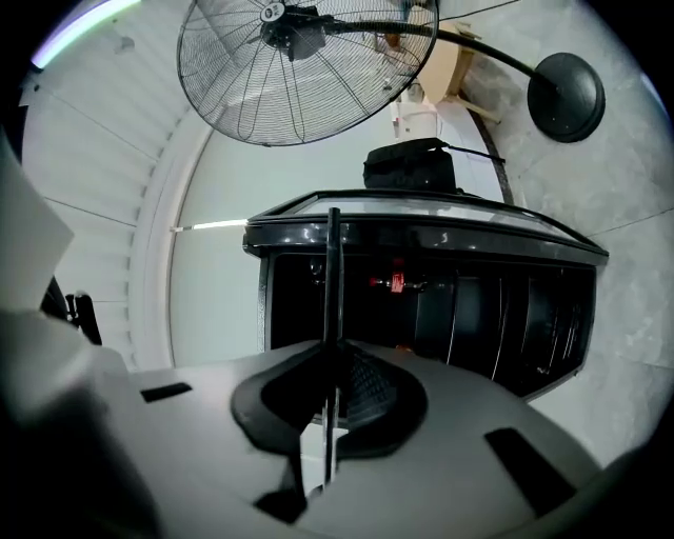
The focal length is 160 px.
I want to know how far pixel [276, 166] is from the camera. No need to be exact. Approx. 40 inches.
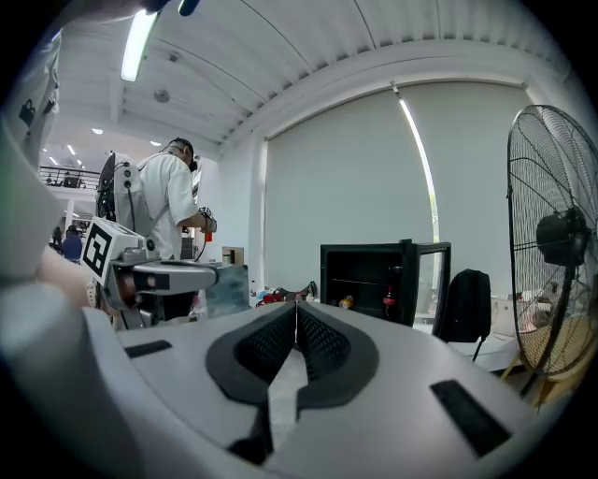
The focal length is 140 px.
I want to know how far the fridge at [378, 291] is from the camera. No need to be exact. Approx. 28 inches.
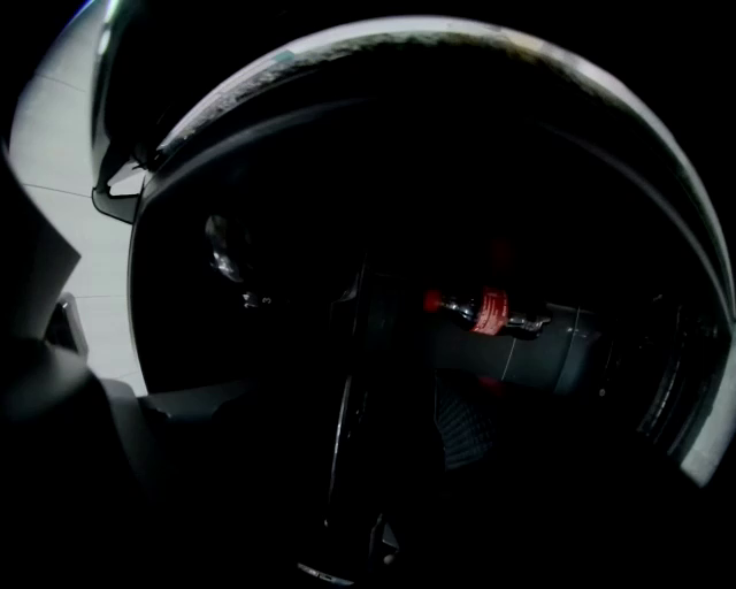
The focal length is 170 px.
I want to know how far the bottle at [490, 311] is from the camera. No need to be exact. Approx. 6 inches.
